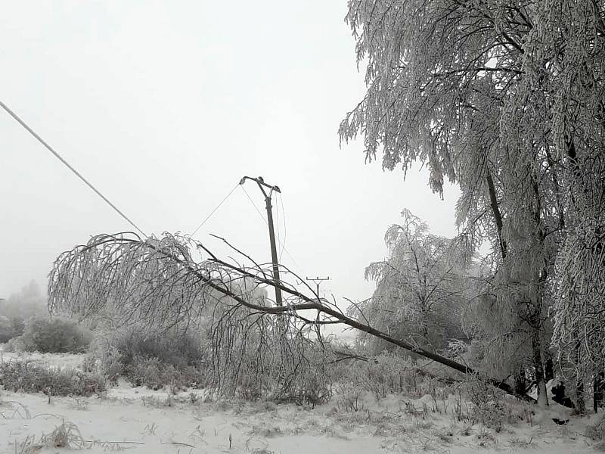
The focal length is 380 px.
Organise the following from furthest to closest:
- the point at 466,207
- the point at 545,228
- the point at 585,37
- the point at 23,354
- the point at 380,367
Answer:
the point at 23,354 → the point at 380,367 → the point at 466,207 → the point at 545,228 → the point at 585,37

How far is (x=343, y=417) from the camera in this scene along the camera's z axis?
16.7 feet

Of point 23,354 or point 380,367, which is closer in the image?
point 380,367

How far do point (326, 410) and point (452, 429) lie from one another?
1805 millimetres

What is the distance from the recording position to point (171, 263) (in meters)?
3.88

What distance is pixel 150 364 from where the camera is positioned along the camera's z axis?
8.37m

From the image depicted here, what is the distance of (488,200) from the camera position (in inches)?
236

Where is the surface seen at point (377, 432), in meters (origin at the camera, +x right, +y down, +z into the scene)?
(0.86, 2.34, 4.36)

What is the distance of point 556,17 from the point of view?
226 cm

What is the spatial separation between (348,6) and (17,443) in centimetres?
535

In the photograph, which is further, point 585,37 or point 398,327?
point 398,327

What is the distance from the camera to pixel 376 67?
443 centimetres

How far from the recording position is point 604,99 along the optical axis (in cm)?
251

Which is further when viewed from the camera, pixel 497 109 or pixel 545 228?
pixel 545 228

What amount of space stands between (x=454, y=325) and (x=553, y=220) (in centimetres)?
661

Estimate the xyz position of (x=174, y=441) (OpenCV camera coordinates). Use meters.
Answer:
(-1.29, 2.16, 3.87)

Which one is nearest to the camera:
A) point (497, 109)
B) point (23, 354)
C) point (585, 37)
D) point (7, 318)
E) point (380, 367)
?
point (585, 37)

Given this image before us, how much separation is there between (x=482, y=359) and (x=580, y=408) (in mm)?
1389

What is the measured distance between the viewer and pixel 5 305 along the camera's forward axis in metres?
16.6

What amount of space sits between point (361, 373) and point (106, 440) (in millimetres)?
4958

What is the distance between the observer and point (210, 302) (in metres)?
4.29

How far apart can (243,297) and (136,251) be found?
1.38 metres

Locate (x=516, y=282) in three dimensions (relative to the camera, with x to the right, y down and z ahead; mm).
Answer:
(2913, 755, 5207)
